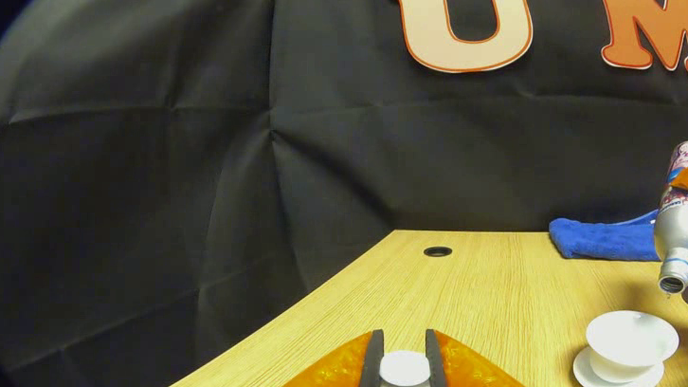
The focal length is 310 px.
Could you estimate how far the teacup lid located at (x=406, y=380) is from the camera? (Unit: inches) 3.6 inches
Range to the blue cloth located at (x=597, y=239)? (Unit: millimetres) 416 millimetres
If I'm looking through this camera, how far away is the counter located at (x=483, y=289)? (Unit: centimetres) 39.2 centimetres
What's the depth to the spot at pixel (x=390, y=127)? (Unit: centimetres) 68.9 centimetres
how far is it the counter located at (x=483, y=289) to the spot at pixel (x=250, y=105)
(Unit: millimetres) 657 millimetres
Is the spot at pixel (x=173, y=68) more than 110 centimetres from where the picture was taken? no
